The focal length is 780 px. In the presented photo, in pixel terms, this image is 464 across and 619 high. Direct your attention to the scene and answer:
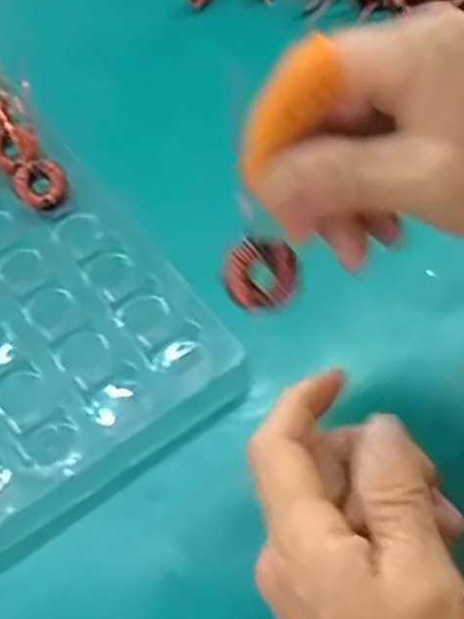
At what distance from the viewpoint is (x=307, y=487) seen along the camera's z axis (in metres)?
0.248

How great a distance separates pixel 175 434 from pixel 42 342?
8.0cm

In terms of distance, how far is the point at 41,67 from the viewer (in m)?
0.511

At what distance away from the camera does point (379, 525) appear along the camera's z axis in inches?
9.60

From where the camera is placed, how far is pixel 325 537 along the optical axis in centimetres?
23.9

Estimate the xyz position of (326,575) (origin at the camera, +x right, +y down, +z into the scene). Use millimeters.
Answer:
(29, 81, 232)

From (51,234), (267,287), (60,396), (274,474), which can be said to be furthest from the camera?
(51,234)

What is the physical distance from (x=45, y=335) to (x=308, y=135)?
0.591ft

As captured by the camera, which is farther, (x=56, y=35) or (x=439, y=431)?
(x=56, y=35)

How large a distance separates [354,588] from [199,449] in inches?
4.93

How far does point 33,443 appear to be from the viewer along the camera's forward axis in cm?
34.6

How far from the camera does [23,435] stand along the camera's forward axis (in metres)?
0.347

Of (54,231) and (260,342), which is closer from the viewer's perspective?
(260,342)

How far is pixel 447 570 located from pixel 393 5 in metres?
0.364

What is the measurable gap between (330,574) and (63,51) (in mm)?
403

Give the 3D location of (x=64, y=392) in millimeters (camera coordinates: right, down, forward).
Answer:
(-77, 38, 358)

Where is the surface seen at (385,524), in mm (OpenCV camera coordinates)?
(49, 68, 243)

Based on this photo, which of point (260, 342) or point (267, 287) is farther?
point (260, 342)

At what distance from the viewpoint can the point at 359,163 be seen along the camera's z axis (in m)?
0.248

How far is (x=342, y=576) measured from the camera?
0.232 meters

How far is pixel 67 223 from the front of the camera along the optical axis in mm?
410

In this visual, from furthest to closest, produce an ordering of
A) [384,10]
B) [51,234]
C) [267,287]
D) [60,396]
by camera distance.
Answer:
[384,10] → [51,234] → [60,396] → [267,287]

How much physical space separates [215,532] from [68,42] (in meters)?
0.348
